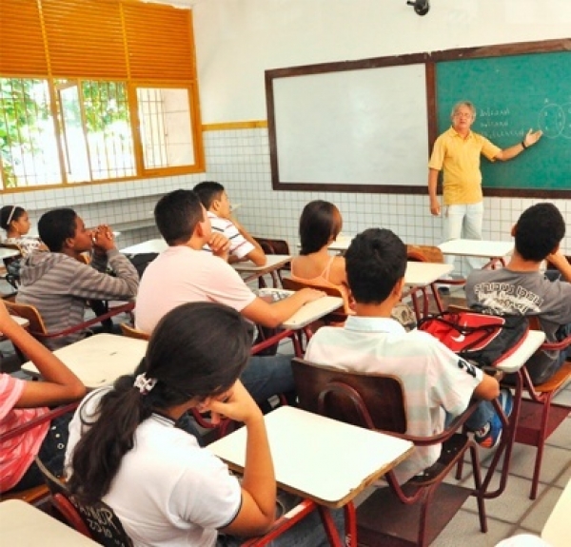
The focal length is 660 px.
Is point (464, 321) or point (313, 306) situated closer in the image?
point (464, 321)

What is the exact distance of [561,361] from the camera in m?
2.68

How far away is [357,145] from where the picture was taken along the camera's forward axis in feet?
21.2

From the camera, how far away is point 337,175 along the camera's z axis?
6.71 meters

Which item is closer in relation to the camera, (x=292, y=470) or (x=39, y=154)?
(x=292, y=470)

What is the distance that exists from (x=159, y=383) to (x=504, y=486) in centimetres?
169

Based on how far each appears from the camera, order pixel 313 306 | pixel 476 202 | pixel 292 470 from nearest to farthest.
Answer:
pixel 292 470 < pixel 313 306 < pixel 476 202

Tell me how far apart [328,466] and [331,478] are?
53mm

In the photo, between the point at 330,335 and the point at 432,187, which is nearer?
the point at 330,335

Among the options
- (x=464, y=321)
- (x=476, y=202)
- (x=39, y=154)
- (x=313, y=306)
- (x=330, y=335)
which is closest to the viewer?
(x=330, y=335)

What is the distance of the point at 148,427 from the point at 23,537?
1.23ft

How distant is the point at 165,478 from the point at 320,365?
741mm

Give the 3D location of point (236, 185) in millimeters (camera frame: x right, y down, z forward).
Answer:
(-574, -1025, 7695)

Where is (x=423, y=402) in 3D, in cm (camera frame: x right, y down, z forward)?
(39, 36, 184)

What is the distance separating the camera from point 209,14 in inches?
293

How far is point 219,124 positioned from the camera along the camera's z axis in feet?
25.2

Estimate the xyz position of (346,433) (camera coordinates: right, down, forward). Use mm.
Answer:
(157, 408, 1679)

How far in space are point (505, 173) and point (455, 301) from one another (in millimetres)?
1191

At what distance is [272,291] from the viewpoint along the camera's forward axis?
3125 millimetres

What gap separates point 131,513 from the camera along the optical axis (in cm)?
127

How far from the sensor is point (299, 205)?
7.16 m

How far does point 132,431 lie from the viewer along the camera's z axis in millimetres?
1258

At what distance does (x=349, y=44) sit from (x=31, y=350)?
514cm
